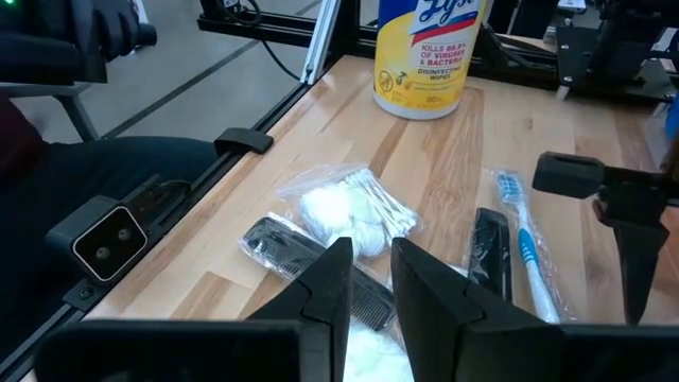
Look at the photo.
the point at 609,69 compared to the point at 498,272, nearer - The point at 498,272.
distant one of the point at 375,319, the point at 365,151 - The point at 365,151.
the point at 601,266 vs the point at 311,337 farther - The point at 601,266.
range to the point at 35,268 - 456 mm.
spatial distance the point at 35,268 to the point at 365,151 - 466 mm.
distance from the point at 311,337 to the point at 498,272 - 232 mm.
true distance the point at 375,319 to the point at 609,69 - 438 mm.
